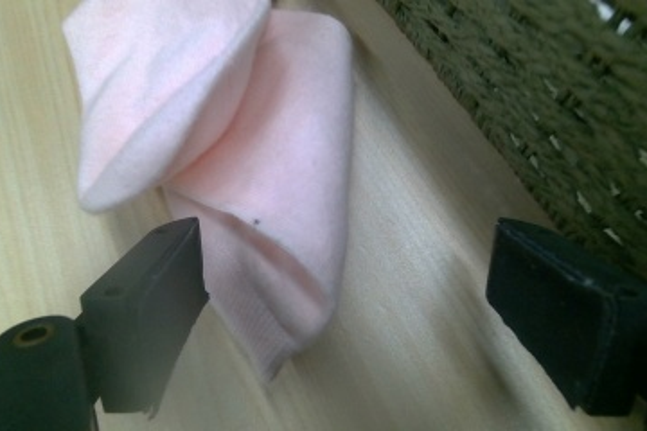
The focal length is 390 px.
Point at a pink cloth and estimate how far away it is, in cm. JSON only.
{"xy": [214, 76], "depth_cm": 9.8}
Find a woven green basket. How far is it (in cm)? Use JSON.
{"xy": [567, 70], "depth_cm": 8.8}
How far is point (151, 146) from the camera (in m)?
0.09
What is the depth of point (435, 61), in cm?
13.5
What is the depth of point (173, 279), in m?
0.08
